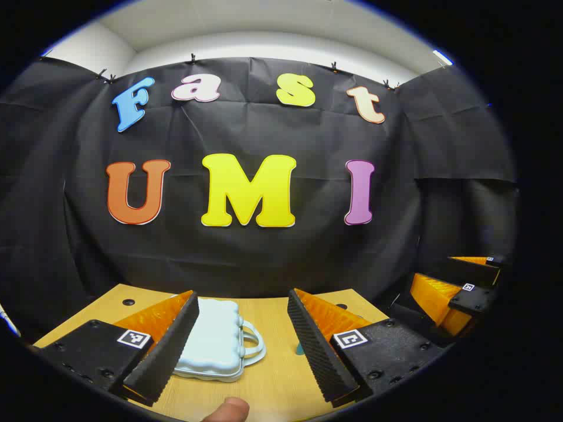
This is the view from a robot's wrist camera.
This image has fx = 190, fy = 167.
Q: I wonder if point x=362, y=275 is further away from the camera than point x=265, y=178.
A: Yes.
Q: I wonder if point x=332, y=254 is further away from the camera than point x=147, y=187.
A: Yes.
Q: I wonder if point x=380, y=274 is further away from the camera than point x=163, y=254.
A: Yes.
Q: For this image, determine the depth of point x=269, y=241.
A: 25.9 inches.
